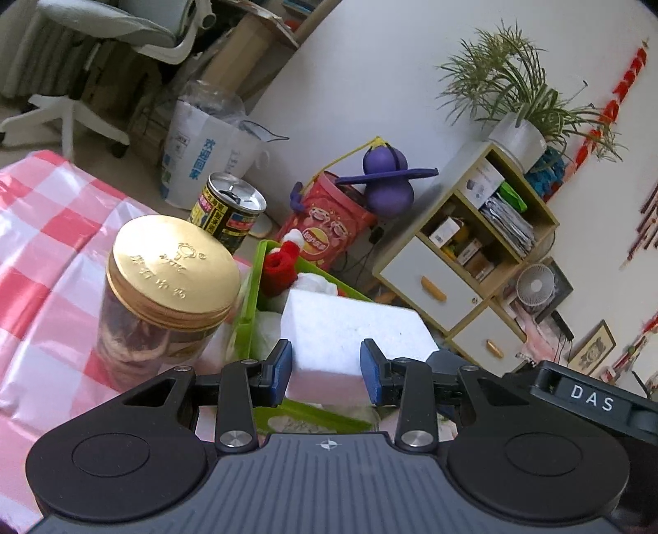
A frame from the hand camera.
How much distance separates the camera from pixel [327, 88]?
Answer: Roughly 1.048 metres.
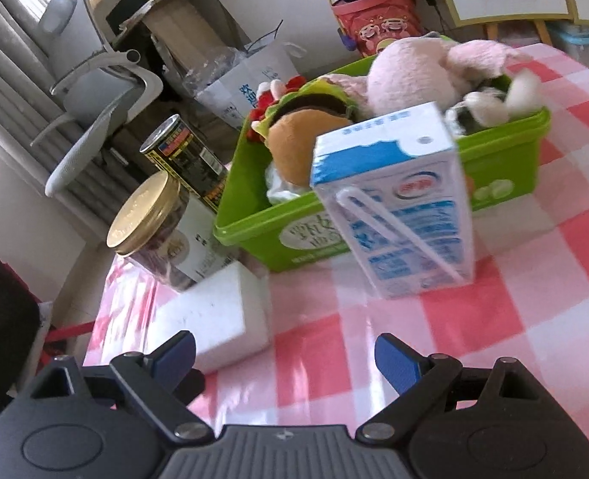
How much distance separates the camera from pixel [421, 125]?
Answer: Roughly 0.120 metres.
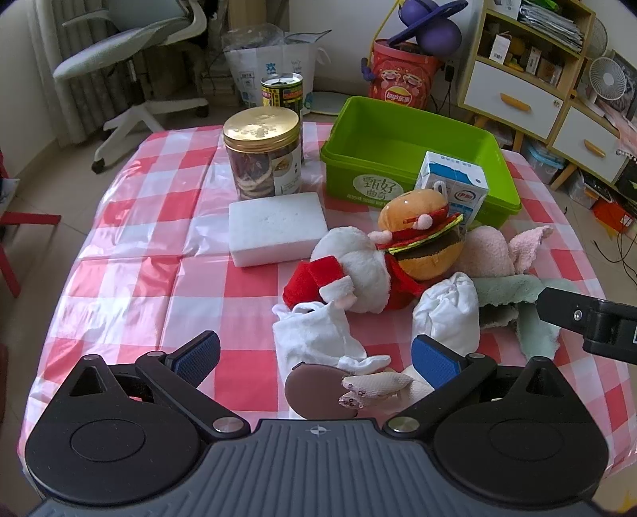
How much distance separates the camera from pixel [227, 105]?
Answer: Roughly 1.150 metres.
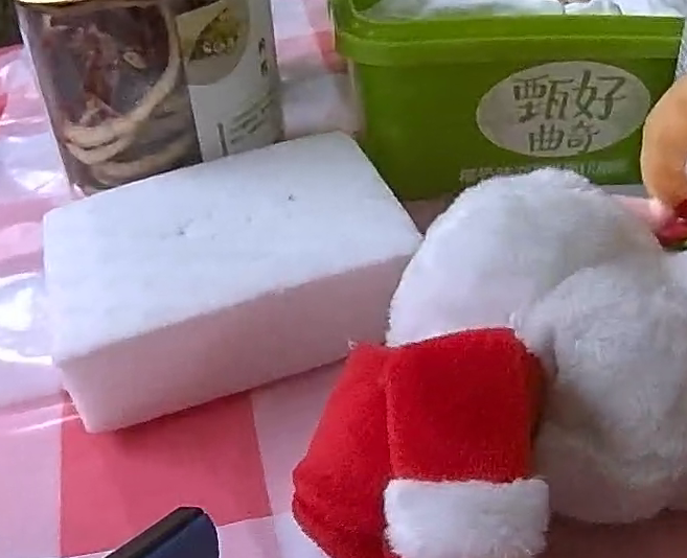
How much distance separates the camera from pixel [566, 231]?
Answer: Roughly 0.139 metres.
